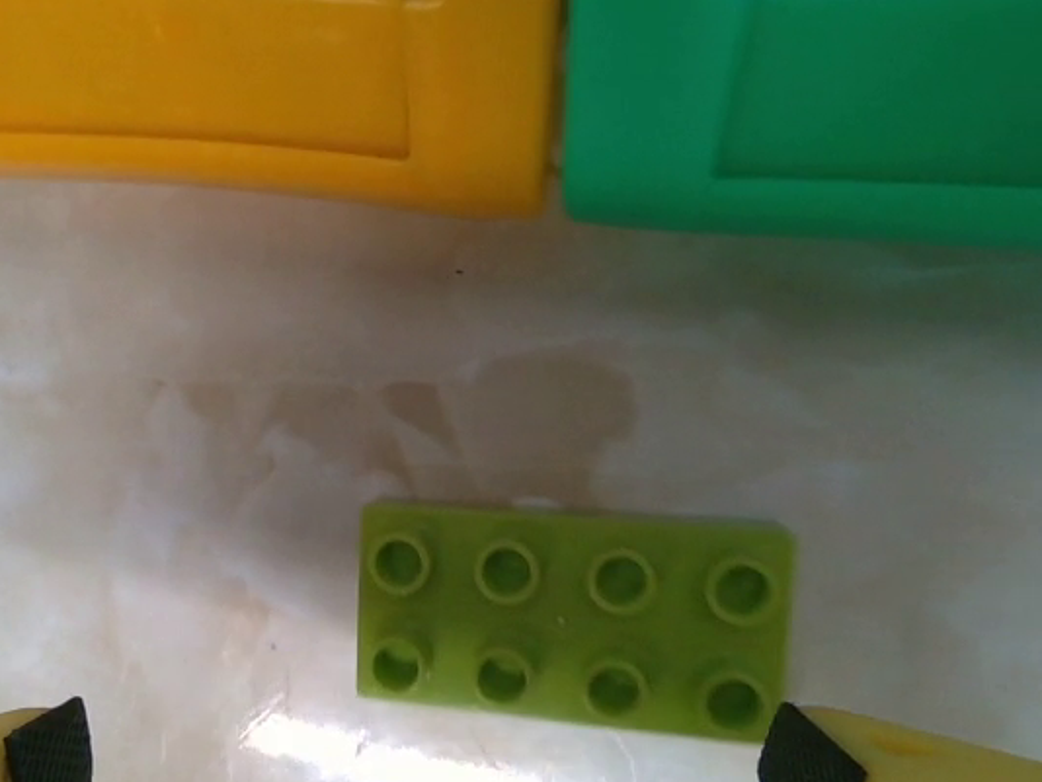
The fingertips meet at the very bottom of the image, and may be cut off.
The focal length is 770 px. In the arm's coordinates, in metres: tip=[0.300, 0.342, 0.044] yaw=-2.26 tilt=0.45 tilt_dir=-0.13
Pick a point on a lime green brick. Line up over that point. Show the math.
Lime green brick: at (574, 638)
Going straight down, the gripper lands at: (465, 670)
Gap right in the picture ≈ 0.016 m
Gap up in the picture ≈ 0.006 m
Picture right, in the arm's axes = (cos(yaw), sin(yaw)) = (cos(-2.26), sin(-2.26)) = (-0.636, -0.772)
Picture up, in the arm's axes = (-sin(yaw), cos(yaw)) = (0.772, -0.636)
Move = gap right × picture right + gap up × picture up = 0.016 × (-0.636, -0.772) + 0.006 × (0.772, -0.636) = (-0.006, -0.016) m
Target = tip + move = (0.300, 0.342) + (-0.006, -0.016) = (0.294, 0.326) m
Distance to move = √((-0.006)² + (-0.016)²) = 0.017 m
Lined up before moving (within 0.02 m)? 0.017 < 0.02, so yes
